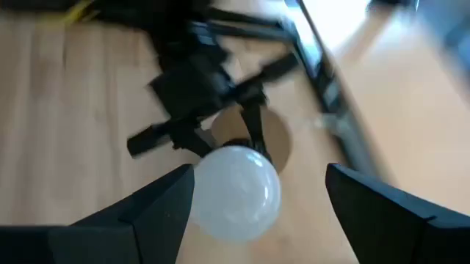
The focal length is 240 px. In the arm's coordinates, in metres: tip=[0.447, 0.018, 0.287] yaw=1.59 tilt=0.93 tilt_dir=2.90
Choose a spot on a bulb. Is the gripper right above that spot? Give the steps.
Bulb: pixel (235, 192)
Going straight down, the gripper lands at: (230, 199)
Error right in the image ≈ 0.003 m
Error up in the image ≈ 0.005 m
Image right, in the arm's axes = (cos(yaw), sin(yaw)) = (cos(1.59), sin(1.59)) = (-0.019, 1.000)
Image up, in the arm's axes = (-sin(yaw), cos(yaw)) = (-1.000, -0.019)
Move = error right * image right + error up * image up = 0.003 * (-0.019, 1.000) + 0.005 * (-1.000, -0.019) = (-0.005, 0.003) m
Target = tip + move = (0.447, 0.018) + (-0.005, 0.003) = (0.442, 0.021) m
Length of the move = sqrt((-0.005)^2 + 0.003^2) = 0.006 m
Lined up (within 0.02 m)? 0.006 < 0.02, so yes
